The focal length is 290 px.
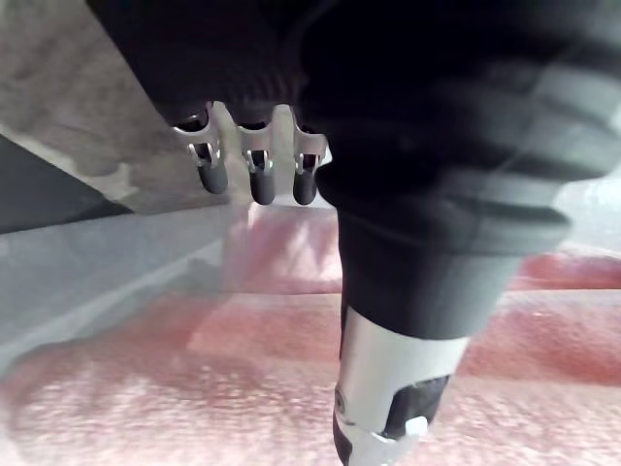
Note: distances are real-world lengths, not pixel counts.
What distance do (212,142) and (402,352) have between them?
116 millimetres

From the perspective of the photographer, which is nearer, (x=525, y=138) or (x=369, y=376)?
(x=525, y=138)

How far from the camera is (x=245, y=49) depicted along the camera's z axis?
0.222 ft

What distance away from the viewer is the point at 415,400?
0.077 m

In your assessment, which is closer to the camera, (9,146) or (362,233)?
(362,233)

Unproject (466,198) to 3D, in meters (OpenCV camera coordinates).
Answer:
(0.028, -0.008, 0.056)

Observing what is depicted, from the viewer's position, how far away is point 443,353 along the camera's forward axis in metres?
0.073

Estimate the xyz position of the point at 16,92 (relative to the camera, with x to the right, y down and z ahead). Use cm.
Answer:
(-12.5, -6.1, 11.8)

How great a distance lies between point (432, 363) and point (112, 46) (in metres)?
0.152

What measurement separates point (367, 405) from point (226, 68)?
96 mm

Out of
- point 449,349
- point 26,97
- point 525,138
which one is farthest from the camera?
point 26,97

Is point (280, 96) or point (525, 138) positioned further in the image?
point (280, 96)

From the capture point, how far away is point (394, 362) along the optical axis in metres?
0.074

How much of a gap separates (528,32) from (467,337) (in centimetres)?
6.2

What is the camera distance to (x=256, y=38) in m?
0.063

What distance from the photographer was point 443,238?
59 millimetres

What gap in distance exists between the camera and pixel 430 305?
2.60 inches

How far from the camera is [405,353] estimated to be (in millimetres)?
73

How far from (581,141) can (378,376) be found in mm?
67

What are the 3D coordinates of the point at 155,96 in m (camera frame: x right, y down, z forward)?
(-0.049, -0.043, 0.087)

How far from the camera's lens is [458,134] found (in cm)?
5.2

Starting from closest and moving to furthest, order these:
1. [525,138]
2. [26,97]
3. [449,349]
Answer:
[525,138], [449,349], [26,97]

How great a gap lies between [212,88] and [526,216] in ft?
0.277
